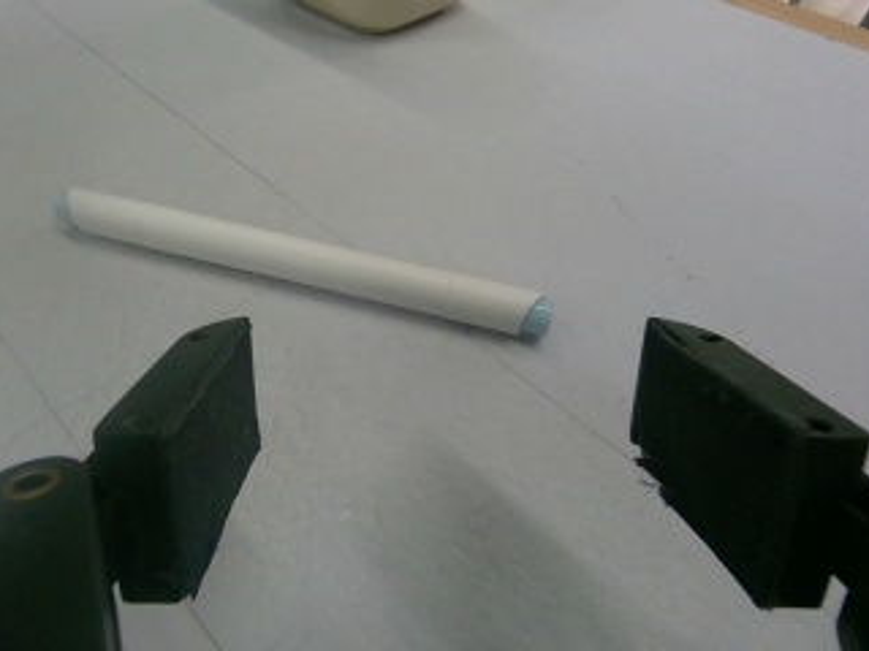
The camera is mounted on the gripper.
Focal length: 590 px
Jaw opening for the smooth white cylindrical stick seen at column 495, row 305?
About 0.012 metres.

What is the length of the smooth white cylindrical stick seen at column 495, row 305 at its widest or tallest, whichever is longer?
About 0.145 metres.

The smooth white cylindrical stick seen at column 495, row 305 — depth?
About 0.158 metres.

